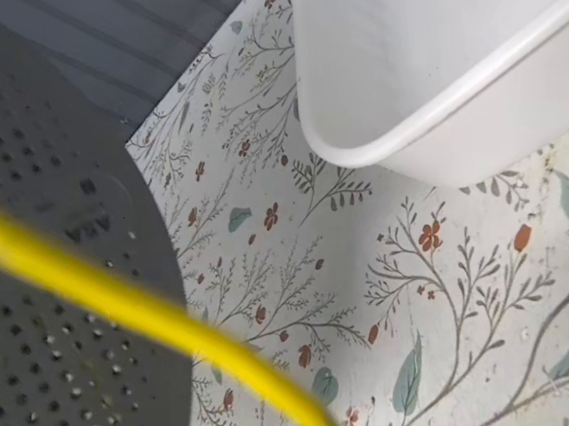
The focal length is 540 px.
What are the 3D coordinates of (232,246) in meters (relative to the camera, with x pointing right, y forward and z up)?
(-0.034, 0.392, -0.023)

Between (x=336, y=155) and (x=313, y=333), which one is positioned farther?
(x=313, y=333)

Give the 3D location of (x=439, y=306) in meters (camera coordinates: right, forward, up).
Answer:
(0.066, 0.217, -0.037)

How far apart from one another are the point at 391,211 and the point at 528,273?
8.5cm

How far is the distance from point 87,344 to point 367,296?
154mm

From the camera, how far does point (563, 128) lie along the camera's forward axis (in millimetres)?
182

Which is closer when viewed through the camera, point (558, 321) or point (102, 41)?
point (558, 321)

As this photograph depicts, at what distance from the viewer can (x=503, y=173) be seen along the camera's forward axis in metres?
0.209

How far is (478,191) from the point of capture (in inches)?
8.54

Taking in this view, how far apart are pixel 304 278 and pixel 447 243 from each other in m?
0.103

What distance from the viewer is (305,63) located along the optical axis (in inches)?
9.34

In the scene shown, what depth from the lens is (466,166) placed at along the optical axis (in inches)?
7.61

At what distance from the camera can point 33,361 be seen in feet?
0.408

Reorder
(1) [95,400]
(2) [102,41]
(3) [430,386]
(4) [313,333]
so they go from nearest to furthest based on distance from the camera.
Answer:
(1) [95,400], (3) [430,386], (4) [313,333], (2) [102,41]

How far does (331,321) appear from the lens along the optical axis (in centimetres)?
27.6

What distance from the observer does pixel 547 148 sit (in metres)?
0.194

